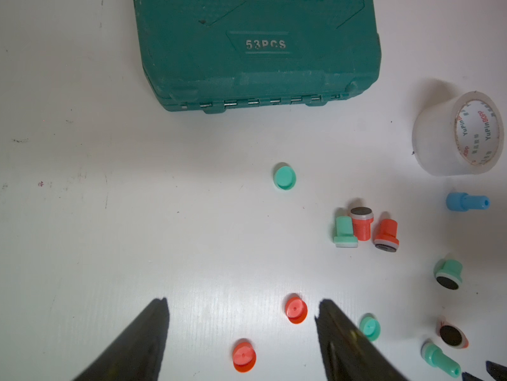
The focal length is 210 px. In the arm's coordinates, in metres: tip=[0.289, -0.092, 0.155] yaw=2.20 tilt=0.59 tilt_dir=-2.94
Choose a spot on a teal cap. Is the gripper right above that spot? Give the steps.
Teal cap: pixel (285, 177)
Going straight down, the gripper lands at: (208, 248)
Error right in the picture ≈ 0.090 m
Error up in the picture ≈ 0.074 m
Picture right, in the arm's axes = (cos(yaw), sin(yaw)) = (cos(2.20), sin(2.20)) = (-0.589, 0.808)
Picture up, in the arm's axes = (-sin(yaw), cos(yaw)) = (-0.808, -0.589)
Move = error right * picture right + error up * picture up = 0.090 * (-0.589, 0.808) + 0.074 * (-0.808, -0.589) = (-0.113, 0.029) m
Target = tip + move = (0.289, -0.092) + (-0.113, 0.029) = (0.176, -0.063) m
Distance to move = sqrt((-0.113)^2 + 0.029^2) = 0.117 m
Lined up (within 0.02 m)? 0.117 >= 0.02, so no
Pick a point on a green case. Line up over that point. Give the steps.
Green case: pixel (228, 53)
Going straight down, the gripper lands at: (208, 248)
Error right in the picture ≈ 0.010 m
Error up in the picture ≈ 0.171 m
Picture right, in the arm's axes = (cos(yaw), sin(yaw)) = (cos(2.20), sin(2.20)) = (-0.589, 0.808)
Picture up, in the arm's axes = (-sin(yaw), cos(yaw)) = (-0.808, -0.589)
Move = error right * picture right + error up * picture up = 0.010 * (-0.589, 0.808) + 0.171 * (-0.808, -0.589) = (-0.144, -0.093) m
Target = tip + move = (0.289, -0.092) + (-0.144, -0.093) = (0.145, -0.185) m
Distance to move = sqrt((-0.144)^2 + (-0.093)^2) = 0.171 m
Lined up to begin with (within 0.02 m)? 0.171 >= 0.02, so no
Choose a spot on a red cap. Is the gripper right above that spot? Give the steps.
Red cap: pixel (295, 308)
Going straight down, the gripper lands at: (208, 248)
Error right in the picture ≈ 0.104 m
Error up in the picture ≈ -0.072 m
Picture right, in the arm's axes = (cos(yaw), sin(yaw)) = (cos(2.20), sin(2.20)) = (-0.589, 0.808)
Picture up, in the arm's axes = (-sin(yaw), cos(yaw)) = (-0.808, -0.589)
Move = error right * picture right + error up * picture up = 0.104 * (-0.589, 0.808) + (-0.072) * (-0.808, -0.589) = (-0.003, 0.126) m
Target = tip + move = (0.289, -0.092) + (-0.003, 0.126) = (0.286, 0.034) m
Distance to move = sqrt((-0.003)^2 + 0.126^2) = 0.126 m
Lined up (within 0.02 m)? 0.126 >= 0.02, so no
